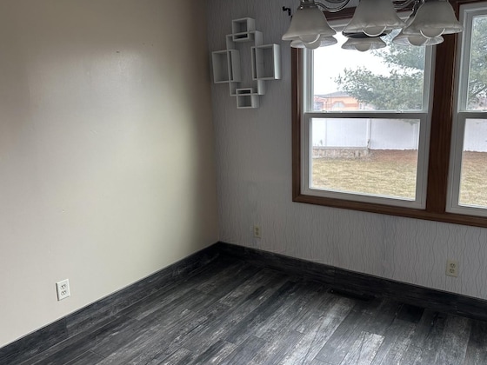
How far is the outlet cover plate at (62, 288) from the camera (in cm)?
242.6
